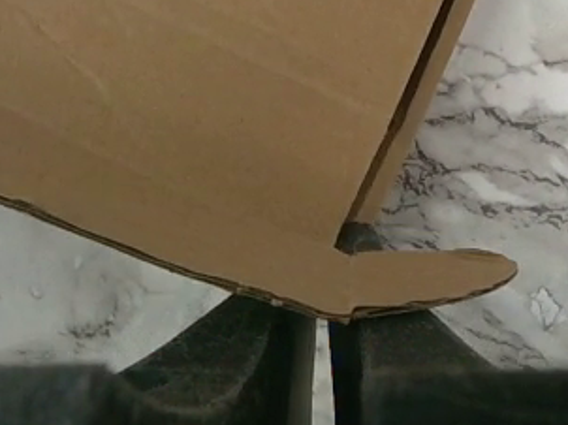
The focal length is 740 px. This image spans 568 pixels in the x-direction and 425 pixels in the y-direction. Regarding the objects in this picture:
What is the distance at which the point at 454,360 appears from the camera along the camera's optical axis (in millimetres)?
80

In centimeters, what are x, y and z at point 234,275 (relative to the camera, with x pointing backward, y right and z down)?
(-10.6, -0.7, 0.9)

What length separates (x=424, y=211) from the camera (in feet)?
0.702

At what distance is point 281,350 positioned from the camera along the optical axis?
8.6cm

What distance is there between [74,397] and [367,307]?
0.216 feet

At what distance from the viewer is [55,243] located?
0.244m

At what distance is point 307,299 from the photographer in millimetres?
100

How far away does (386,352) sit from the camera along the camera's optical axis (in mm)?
83

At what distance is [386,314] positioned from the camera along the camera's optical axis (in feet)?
0.318

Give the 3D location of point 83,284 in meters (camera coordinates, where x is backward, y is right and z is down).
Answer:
(-0.241, -0.062, 0.022)

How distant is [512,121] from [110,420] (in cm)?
19.0

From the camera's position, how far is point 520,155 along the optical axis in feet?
0.680

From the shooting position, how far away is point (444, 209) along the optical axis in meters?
0.213

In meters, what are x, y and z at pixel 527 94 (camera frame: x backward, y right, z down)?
(-0.206, 0.070, -0.034)
